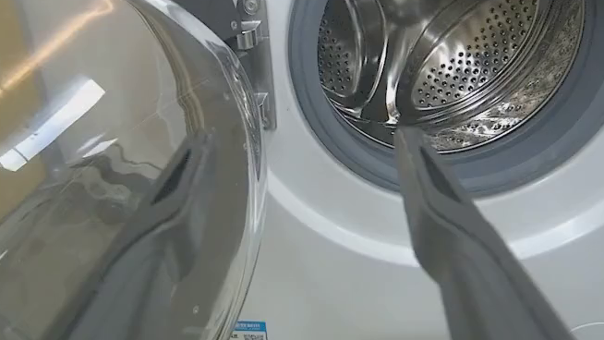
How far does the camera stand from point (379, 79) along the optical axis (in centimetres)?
82.1

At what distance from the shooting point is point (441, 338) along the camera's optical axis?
1.906 ft

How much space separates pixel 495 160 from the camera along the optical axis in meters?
0.50

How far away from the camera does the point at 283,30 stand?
0.43m

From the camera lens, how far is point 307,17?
416mm

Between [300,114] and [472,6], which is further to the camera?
[472,6]

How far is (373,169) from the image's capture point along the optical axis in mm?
496

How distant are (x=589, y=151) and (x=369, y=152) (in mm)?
231

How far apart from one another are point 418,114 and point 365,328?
1.340 ft

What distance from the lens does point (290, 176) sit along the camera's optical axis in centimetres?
50.6

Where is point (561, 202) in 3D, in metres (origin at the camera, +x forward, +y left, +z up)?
(0.492, -0.286, -0.037)

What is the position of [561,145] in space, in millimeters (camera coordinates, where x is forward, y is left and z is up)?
(461, -271, 25)

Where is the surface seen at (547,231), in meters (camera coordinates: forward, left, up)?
(0.508, -0.276, -0.070)

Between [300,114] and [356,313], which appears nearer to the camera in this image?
[300,114]

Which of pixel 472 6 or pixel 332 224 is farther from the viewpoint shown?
pixel 472 6

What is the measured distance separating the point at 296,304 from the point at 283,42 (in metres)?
0.33

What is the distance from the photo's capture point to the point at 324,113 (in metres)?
0.47

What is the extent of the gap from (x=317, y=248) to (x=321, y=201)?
2.14 inches

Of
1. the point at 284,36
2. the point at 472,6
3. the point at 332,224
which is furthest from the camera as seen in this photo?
the point at 472,6

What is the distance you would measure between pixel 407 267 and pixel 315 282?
0.11 meters

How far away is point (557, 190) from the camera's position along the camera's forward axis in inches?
19.11

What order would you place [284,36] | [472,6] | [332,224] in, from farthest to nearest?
[472,6]
[332,224]
[284,36]

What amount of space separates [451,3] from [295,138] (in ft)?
1.48
